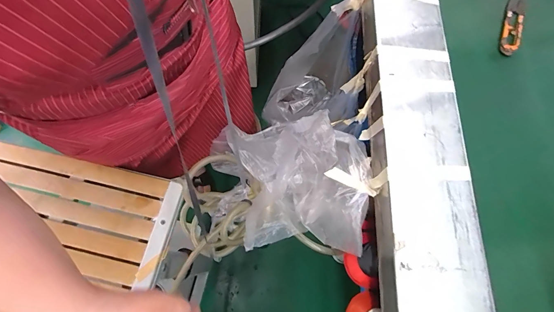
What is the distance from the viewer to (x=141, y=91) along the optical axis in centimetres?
33.1

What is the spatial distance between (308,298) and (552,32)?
33.02 inches

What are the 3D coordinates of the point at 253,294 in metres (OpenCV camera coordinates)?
(-0.077, 0.440, 0.942)

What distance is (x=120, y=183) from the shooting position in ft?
1.603

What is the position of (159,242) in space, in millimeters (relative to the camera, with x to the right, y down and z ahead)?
(-185, 136, 461)

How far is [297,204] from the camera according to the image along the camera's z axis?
0.408 m

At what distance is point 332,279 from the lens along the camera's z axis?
0.925 metres

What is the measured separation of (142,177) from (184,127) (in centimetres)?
11.2

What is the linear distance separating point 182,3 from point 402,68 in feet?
0.846

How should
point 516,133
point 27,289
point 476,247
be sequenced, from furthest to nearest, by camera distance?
point 516,133 → point 476,247 → point 27,289

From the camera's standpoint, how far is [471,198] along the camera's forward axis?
0.307m

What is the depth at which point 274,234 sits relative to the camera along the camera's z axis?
15.08 inches

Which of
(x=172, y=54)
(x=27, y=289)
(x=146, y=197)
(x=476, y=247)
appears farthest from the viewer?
(x=146, y=197)

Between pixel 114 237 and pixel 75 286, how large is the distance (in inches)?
8.90

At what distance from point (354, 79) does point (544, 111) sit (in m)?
0.245

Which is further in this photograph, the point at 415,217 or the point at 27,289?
the point at 415,217

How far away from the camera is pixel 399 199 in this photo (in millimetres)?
302

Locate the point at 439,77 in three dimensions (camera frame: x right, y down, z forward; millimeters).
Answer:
(195, -95, 357)

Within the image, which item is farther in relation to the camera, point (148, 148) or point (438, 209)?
point (148, 148)

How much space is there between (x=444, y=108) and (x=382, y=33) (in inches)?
4.73

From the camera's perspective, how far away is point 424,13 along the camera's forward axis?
1.262 feet

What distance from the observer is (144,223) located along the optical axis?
472 mm

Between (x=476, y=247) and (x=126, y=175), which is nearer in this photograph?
(x=476, y=247)
